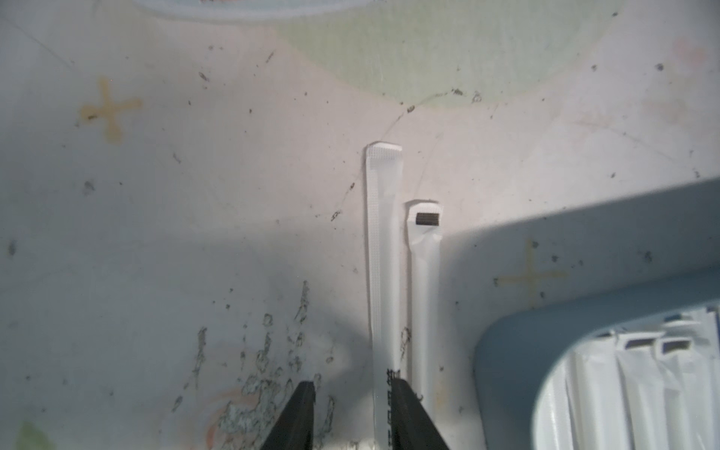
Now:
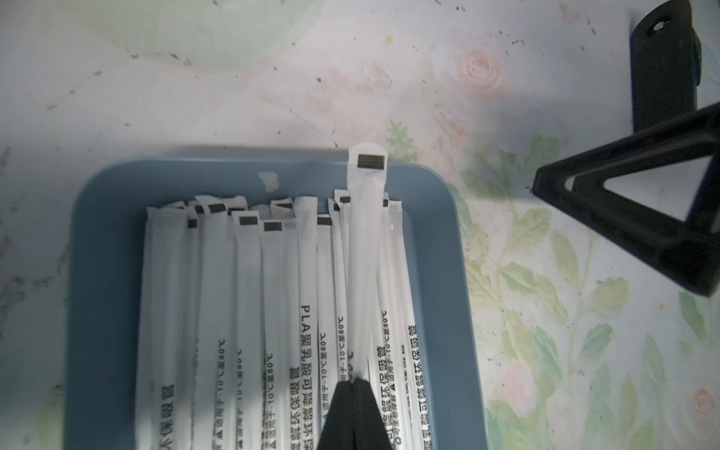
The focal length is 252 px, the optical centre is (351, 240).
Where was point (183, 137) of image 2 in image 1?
[491, 215]
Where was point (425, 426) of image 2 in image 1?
out of view
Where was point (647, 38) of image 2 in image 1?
out of view
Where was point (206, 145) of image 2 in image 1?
[521, 221]
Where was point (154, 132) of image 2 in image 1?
[455, 218]
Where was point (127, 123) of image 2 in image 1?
[422, 213]
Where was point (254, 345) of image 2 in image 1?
out of view
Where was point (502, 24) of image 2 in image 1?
out of view
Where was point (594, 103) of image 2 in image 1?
out of view
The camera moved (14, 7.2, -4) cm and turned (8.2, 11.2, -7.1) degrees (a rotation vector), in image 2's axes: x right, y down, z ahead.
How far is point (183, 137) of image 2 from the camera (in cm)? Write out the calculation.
In image 1: (491, 215)
Lens distortion: small
Without the rotation = (491, 215) rotated by (-8.2, -11.2, 7.1) degrees = (432, 265)
Parallax in x = 432 - 183 = 249 px
Pixels from centre = 432 - 351 = 81 px
Depth = (focal length * move right - pixels from centre * move ahead) / parallax = (252 * 14 - 81 * (-4)) / 249 = (3528 - (-324)) / 249 = 3852 / 249 = 15.5 cm
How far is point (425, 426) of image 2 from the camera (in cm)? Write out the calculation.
In image 1: out of view, so can't triangulate
Depth by eye ≈ 16.6 cm
